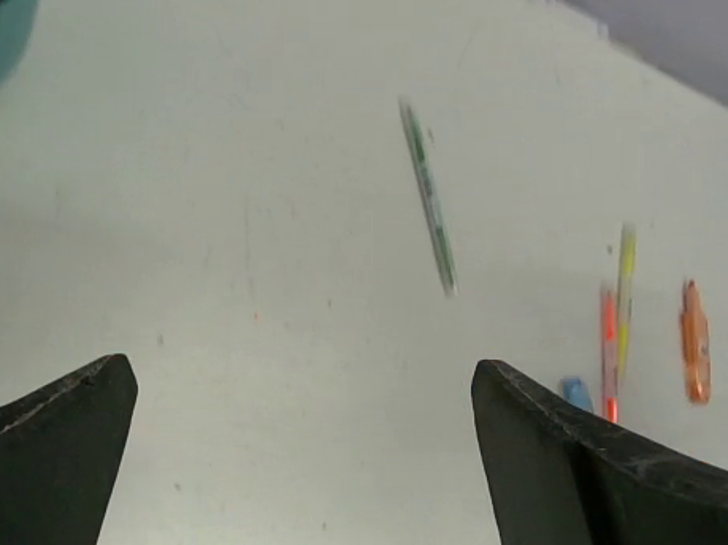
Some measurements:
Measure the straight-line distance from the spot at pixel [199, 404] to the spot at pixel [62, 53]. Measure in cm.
I get 21.6 cm.

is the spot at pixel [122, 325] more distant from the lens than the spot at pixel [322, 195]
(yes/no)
no

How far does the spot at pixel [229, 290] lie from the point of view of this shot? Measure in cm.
Its depth is about 37.1 cm.

